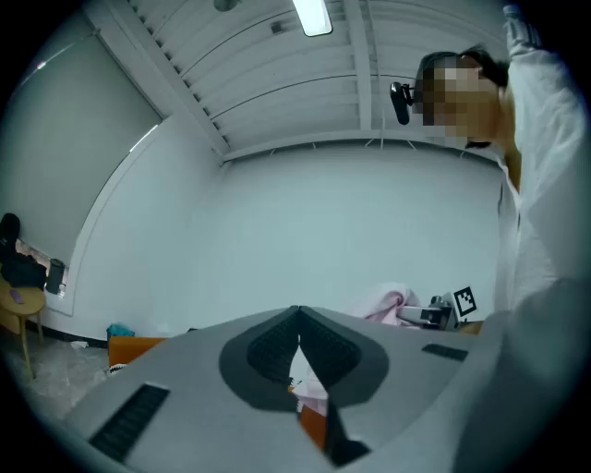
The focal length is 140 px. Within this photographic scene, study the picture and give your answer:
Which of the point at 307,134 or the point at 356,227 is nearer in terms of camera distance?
the point at 356,227

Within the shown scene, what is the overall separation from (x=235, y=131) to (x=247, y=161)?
44.9 centimetres

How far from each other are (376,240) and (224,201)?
1514mm

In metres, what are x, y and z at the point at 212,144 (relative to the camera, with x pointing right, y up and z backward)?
(-1.116, 1.232, -1.504)

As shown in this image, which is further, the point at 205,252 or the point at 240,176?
the point at 240,176

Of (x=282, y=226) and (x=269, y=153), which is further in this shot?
(x=269, y=153)

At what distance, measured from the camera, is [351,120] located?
3.807 ft

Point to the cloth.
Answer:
(387, 304)

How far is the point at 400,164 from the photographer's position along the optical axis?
103.7 cm

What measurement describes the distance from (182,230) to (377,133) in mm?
2344

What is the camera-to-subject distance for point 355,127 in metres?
1.210

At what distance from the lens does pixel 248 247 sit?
42.75 inches

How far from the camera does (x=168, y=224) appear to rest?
1195 millimetres

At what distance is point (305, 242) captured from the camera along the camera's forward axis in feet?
3.184

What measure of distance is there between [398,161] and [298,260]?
130.6cm

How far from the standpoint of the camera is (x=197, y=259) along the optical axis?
119.3cm

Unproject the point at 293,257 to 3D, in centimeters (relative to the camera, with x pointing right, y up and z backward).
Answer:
(-2.1, -14.4, -94.9)

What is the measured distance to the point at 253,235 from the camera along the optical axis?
1.126 meters
